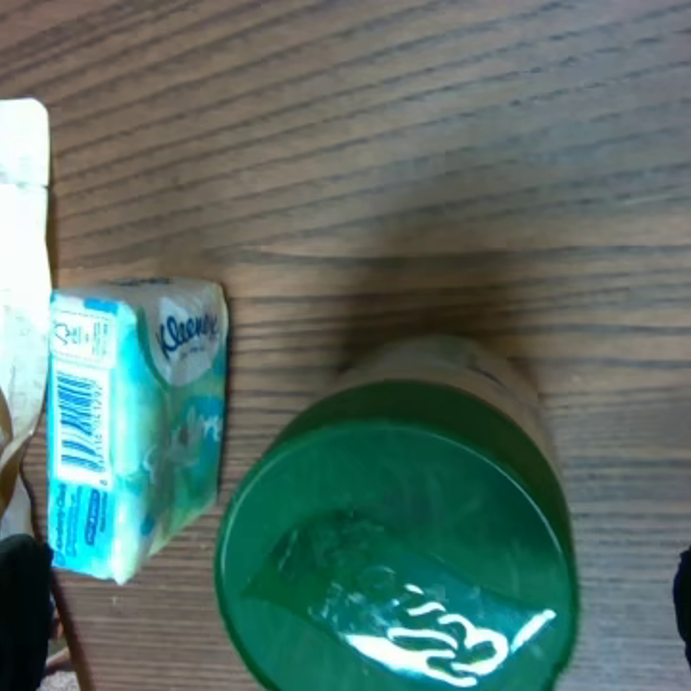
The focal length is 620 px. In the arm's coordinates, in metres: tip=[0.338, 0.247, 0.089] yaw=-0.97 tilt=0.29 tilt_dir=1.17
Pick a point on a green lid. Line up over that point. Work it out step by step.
Green lid: pixel (394, 538)
Where the gripper would land: (388, 533)
Error right in the image ≈ 0.001 m
Error up in the image ≈ -0.001 m
Image right, in the arm's axes = (cos(yaw), sin(yaw)) = (cos(-0.97), sin(-0.97)) = (0.565, -0.825)
Image up, in the arm's axes = (-sin(yaw), cos(yaw)) = (0.825, 0.565)
Move = error right × image right + error up × image up = 0.001 × (0.565, -0.825) + (-0.001) × (0.825, 0.565) = (0.000, -0.001) m
New position = tip + move = (0.338, 0.247) + (0.000, -0.001) = (0.338, 0.246) m
Distance to move = √(0.000² + (-0.001)²) = 0.001 m
Lined up already (within 0.02 m)? 0.001 < 0.02, so yes
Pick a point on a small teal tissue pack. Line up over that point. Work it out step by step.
Small teal tissue pack: pixel (135, 423)
Where the gripper would land: (388, 533)
Error right in the image ≈ -0.067 m
Error up in the image ≈ 0.005 m
Image right, in the arm's axes = (cos(yaw), sin(yaw)) = (cos(-0.97), sin(-0.97)) = (0.565, -0.825)
Image up, in the arm's axes = (-sin(yaw), cos(yaw)) = (0.825, 0.565)
Move = error right × image right + error up × image up = -0.067 × (0.565, -0.825) + 0.005 × (0.825, 0.565) = (-0.034, 0.058) m
New position = tip + move = (0.338, 0.247) + (-0.034, 0.058) = (0.304, 0.305) m
Distance to move = √((-0.034)² + 0.058²) = 0.067 m
Lined up already (within 0.02 m)? 0.067 ≥ 0.02, so no
